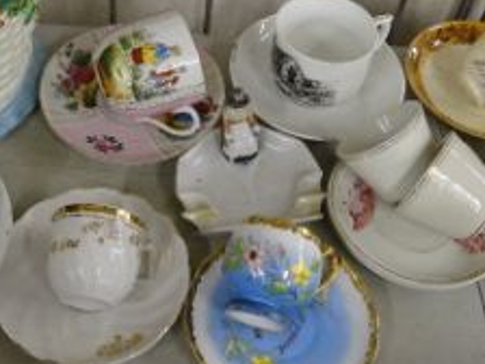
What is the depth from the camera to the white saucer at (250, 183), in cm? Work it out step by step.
Opposite edges: (174, 179), (323, 179)
Real span parallel to the image plane ≈ 12.0 cm
Apparent span = 323 − 174 = 149 px
Focal length ≈ 750 px
Distance from the camera = focal length × real span / apparent span = 750 × 12.0 / 149 = 60.4 cm
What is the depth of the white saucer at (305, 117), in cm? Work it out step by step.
Opposite edges: (229, 56), (404, 99)
Real span parallel to the image plane ≈ 15.6 cm
Apparent span = √((404 − 229)² + (99 − 56)²) = 180 px
Distance from the camera = focal length × real span / apparent span = 750 × 15.6 / 180 = 65.0 cm
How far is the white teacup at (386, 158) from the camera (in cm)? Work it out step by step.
Opposite edges: (341, 163), (425, 111)
Real span parallel to the image plane ≈ 7.1 cm
Apparent span = √((425 − 341)² + (163 − 111)²) = 99 px
Distance from the camera = focal length × real span / apparent span = 750 × 7.1 / 99 = 53.8 cm
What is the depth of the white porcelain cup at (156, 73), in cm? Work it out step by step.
Opposite edges: (96, 82), (201, 58)
Real span parallel to the image plane ≈ 8.6 cm
Apparent span = √((201 − 96)² + (82 − 58)²) = 108 px
Distance from the camera = focal length × real span / apparent span = 750 × 8.6 / 108 = 59.7 cm
